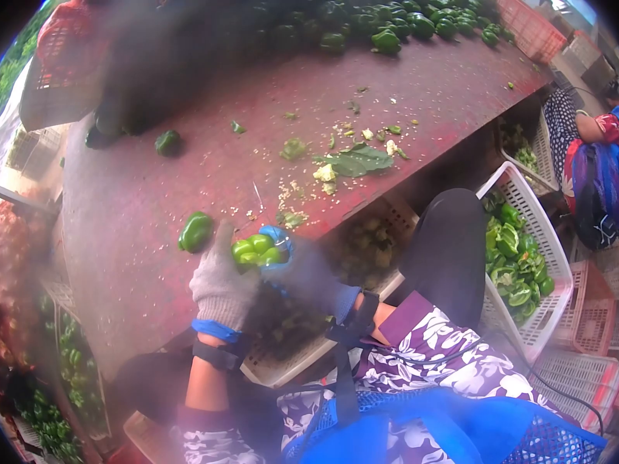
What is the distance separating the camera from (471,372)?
0.654 ft

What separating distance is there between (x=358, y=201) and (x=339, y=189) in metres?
0.041

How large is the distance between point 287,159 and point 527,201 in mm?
709

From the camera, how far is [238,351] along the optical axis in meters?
0.307

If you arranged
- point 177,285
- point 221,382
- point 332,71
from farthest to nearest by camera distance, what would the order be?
point 332,71
point 177,285
point 221,382

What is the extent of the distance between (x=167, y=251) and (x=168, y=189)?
0.141 meters

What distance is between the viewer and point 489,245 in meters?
0.549

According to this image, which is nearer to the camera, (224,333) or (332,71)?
(224,333)

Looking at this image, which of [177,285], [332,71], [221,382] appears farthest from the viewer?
[332,71]

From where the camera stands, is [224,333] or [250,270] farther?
[250,270]

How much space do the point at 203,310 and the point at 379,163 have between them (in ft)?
1.249

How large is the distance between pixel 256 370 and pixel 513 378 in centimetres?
49.1

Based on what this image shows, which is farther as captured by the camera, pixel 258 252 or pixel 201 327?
pixel 258 252

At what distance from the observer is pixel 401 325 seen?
0.850 feet

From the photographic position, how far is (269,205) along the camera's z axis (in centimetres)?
42.5

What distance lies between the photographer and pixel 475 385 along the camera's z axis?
176 millimetres

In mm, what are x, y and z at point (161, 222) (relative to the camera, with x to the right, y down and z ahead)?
(-315, -25, 438)

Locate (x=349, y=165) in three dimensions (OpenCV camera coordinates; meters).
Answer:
(0.074, -0.124, 0.430)

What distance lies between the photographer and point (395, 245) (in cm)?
59.6

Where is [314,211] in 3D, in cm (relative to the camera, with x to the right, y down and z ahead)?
(0.9, -3.5, 41.4)

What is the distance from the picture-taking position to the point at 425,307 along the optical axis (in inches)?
10.43

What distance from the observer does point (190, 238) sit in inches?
15.70

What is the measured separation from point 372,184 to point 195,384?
433 mm
